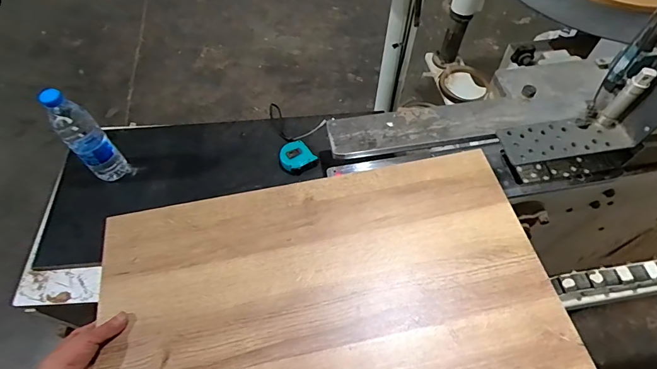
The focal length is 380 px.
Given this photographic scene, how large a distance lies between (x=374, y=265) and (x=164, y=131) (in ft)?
1.931

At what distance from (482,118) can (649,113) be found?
0.267m

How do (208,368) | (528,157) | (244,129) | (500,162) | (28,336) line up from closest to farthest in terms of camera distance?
(208,368) → (528,157) → (500,162) → (244,129) → (28,336)

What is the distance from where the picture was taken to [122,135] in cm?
89.1

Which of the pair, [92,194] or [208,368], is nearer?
[208,368]

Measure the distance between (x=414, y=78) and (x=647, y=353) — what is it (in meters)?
1.716

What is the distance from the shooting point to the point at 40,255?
0.731 meters

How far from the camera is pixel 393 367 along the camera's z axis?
54.8 cm

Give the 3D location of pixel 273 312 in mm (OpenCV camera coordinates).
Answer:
(-84, 198, 592)

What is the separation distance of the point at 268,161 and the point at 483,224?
445mm

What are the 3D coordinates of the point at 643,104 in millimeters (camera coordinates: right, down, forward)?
(538, -136, 654)

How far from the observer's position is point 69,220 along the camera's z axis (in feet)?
2.509

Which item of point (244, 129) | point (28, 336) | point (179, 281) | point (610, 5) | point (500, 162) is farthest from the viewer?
point (28, 336)

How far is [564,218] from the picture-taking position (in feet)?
2.951

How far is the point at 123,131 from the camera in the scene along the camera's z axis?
36.13 inches

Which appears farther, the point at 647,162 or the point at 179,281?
the point at 647,162

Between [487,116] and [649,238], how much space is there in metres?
0.848

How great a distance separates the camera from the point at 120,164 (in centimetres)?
80.3

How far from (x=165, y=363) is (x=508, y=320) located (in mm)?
513

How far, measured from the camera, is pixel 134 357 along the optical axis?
1.837 feet

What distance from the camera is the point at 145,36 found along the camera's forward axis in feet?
6.604

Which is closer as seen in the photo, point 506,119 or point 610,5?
point 506,119

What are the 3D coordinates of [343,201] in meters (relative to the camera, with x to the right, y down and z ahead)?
(0.027, 0.030, 0.696)
